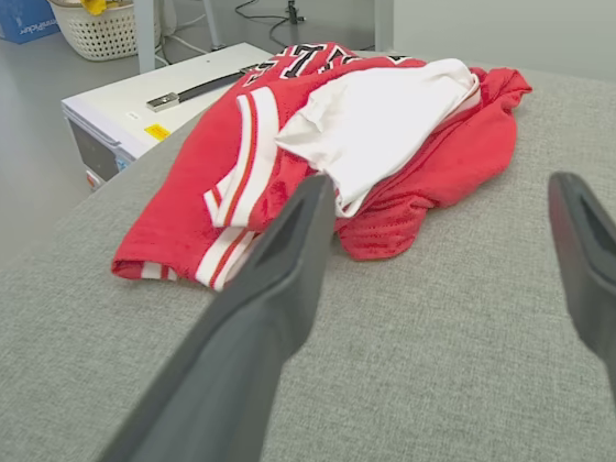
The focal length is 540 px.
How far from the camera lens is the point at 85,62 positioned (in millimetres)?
1275

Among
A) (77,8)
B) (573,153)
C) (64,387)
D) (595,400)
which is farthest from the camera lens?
(77,8)

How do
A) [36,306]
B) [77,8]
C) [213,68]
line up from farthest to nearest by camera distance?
[77,8] → [213,68] → [36,306]

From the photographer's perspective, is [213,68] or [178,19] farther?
[178,19]

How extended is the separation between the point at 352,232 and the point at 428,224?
1.76 inches

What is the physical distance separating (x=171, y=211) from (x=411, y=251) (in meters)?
0.119

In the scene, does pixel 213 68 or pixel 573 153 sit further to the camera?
pixel 213 68

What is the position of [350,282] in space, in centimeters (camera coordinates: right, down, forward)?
(2.0, 2.3, 25.6)

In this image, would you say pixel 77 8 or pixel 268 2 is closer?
pixel 77 8

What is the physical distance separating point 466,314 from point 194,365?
0.589 ft

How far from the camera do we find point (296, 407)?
21.9cm

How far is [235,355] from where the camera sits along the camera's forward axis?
78 millimetres

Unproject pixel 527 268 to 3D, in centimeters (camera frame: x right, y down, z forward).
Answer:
(10.4, 1.9, 24.7)

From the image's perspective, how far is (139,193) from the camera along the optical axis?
0.337 m

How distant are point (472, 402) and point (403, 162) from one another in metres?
0.109

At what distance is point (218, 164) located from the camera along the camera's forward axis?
29.2cm

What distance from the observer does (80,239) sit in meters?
0.310

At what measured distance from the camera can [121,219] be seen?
0.319 meters

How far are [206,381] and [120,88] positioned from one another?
32.70 inches

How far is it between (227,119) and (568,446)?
0.231 m

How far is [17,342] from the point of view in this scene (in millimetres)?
260

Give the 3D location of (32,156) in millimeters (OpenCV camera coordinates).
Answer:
(-476, -135, 1037)

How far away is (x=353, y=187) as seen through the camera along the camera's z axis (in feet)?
0.765
